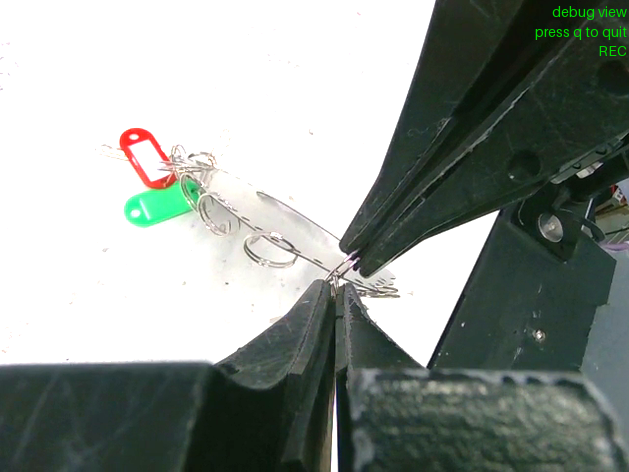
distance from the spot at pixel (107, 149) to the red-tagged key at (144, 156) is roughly 2.3cm
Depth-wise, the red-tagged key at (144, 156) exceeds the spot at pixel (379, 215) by 14.8cm.
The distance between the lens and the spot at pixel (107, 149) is 29.0cm.
